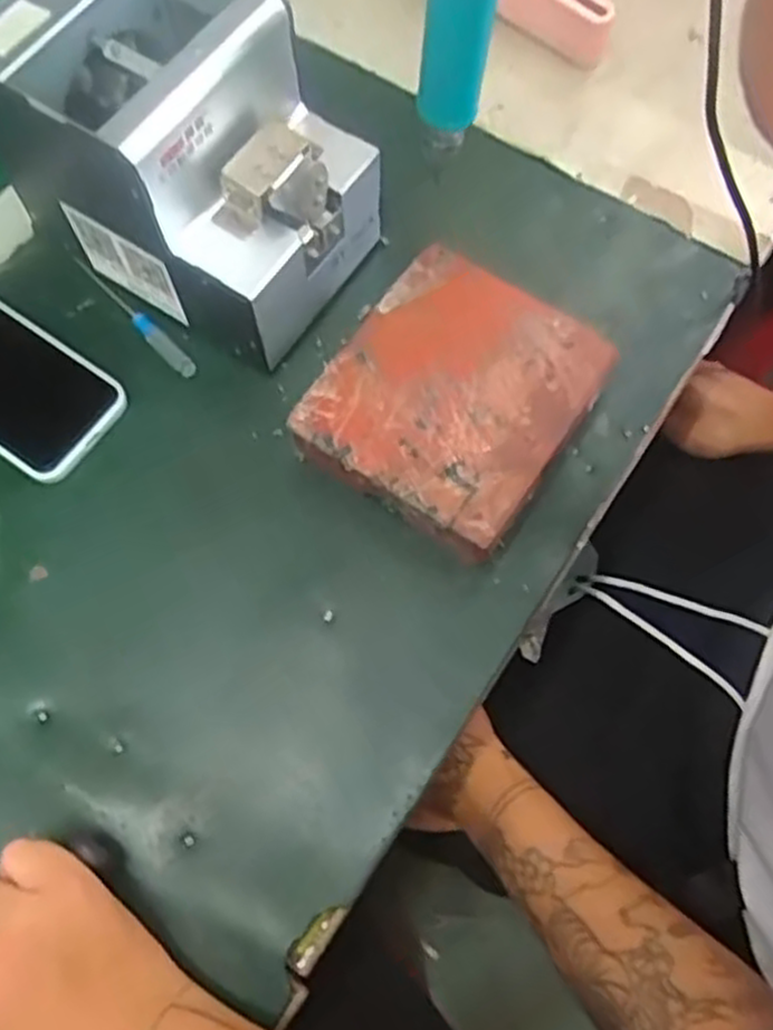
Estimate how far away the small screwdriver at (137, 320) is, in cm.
50.7
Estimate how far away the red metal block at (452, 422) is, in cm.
46.5
